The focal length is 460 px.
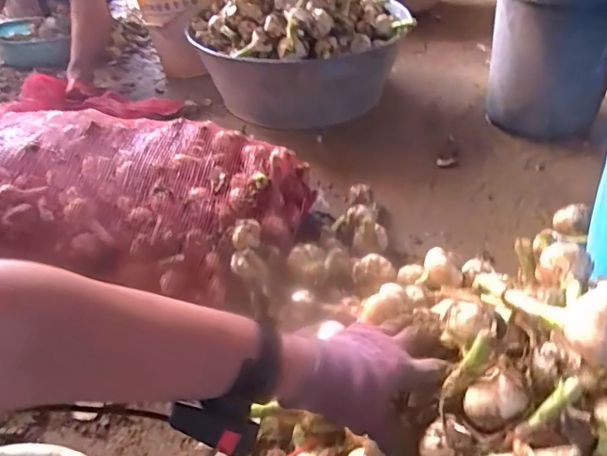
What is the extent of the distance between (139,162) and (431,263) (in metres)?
0.52

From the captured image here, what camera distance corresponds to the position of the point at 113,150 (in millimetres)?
833

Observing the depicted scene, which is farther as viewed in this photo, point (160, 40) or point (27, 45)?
point (27, 45)

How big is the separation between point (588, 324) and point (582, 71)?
82.2 centimetres

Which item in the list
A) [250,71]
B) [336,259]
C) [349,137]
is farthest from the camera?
[349,137]

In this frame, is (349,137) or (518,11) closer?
(518,11)

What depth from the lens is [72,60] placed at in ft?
5.03

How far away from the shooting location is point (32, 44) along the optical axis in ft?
5.88

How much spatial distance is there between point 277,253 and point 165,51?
3.758ft

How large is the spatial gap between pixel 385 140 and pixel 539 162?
0.39m

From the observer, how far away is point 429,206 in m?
0.94

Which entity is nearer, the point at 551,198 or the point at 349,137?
the point at 551,198

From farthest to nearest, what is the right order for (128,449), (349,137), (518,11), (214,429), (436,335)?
(349,137) > (518,11) > (128,449) > (436,335) > (214,429)

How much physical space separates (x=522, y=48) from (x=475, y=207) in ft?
1.30

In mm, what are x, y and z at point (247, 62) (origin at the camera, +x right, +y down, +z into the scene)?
(-133, -395, 1093)

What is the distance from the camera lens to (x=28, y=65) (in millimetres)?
1770

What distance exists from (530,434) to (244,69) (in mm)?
989

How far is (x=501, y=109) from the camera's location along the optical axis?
114.4cm

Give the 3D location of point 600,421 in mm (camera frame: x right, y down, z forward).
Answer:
(241, 156, 367)

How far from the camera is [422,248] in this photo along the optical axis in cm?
88.0

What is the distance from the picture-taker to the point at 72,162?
82.5 centimetres

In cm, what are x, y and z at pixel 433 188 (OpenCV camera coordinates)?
(27.9, -8.5, 97.2)

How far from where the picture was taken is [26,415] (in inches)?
26.06
